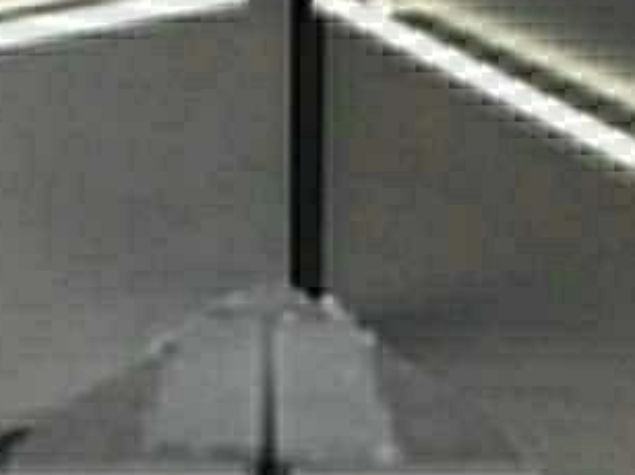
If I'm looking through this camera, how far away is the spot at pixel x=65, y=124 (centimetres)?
129.2
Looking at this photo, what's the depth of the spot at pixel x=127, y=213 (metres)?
1.372
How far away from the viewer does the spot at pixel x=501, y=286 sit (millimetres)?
1209
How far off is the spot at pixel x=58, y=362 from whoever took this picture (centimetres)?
140.5
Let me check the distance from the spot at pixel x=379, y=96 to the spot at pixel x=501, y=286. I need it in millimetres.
217
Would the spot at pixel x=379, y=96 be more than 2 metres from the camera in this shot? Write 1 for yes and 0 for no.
0
